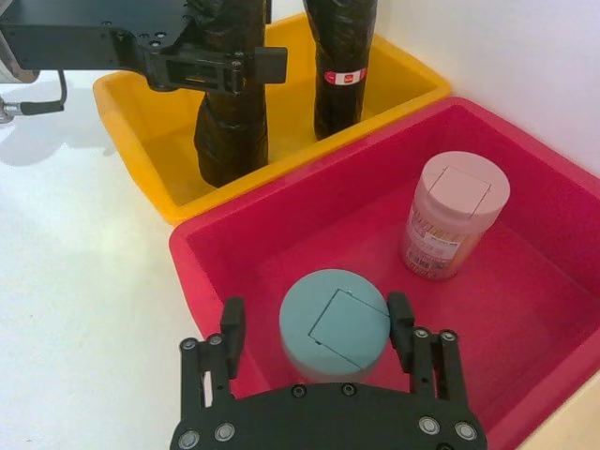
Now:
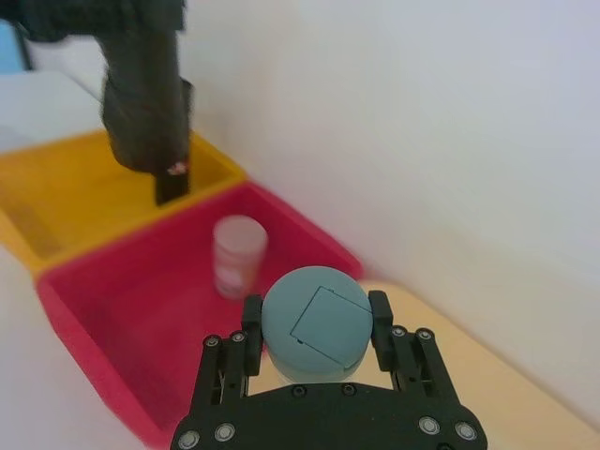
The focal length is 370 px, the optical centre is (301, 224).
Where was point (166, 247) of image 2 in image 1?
[336, 194]
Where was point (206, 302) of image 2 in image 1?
[389, 277]
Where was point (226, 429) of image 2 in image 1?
on the gripper
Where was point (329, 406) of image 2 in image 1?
on the gripper
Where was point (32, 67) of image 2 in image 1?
out of view
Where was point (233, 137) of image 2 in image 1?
[435, 27]
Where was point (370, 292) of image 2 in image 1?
on the gripper
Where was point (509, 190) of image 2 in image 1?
out of view
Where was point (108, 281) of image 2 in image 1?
[260, 239]
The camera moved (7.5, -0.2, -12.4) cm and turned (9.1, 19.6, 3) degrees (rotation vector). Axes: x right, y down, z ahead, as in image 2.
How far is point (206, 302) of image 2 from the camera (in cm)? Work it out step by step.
Same point in image 1: (389, 277)
Lens distortion: small
Corrected for the turn = (389, 277) rotated by (-9.1, -19.6, -3) degrees = (266, 336)
Shift in x = 266 - 206 = 60 px
Pixels from centre = 266 - 301 = -35 px
Depth = (focal length × move right - pixels from centre × move ahead) / shift = (370 × 7.5 - (-35) × (-12.4)) / 60 = (2775 - 434) / 60 = 2341 / 60 = 39.0 cm
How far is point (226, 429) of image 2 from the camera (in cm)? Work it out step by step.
Same point in image 1: it moves with the camera, so can't triangulate
Estimated depth ≈ 10.0 cm
